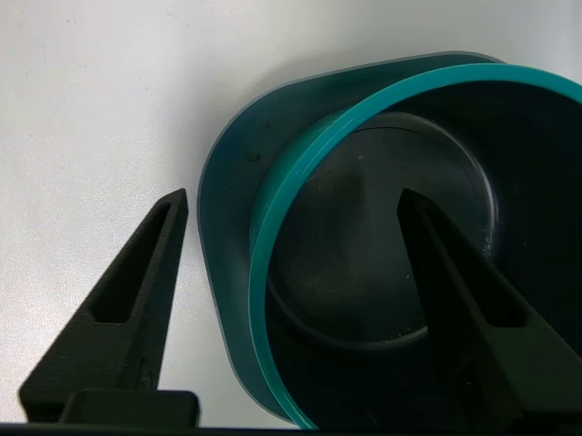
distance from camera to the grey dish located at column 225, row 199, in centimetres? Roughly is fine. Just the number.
15

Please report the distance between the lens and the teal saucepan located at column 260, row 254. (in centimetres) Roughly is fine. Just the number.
9

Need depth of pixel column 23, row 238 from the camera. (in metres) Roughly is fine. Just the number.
0.14

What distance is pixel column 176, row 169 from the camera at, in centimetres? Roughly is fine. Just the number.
15

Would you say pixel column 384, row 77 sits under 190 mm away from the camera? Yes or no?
Yes

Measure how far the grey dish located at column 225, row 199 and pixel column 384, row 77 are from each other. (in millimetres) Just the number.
74

